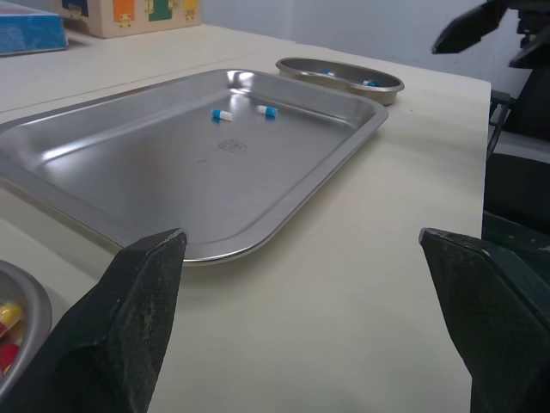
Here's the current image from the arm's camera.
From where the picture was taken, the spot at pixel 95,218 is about 158 millimeters away.
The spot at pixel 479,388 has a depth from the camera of 74 millimeters.
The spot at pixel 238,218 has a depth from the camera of 215 millimeters.
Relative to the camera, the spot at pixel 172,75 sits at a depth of 450 millimeters.
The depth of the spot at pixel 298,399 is 127 millimeters.
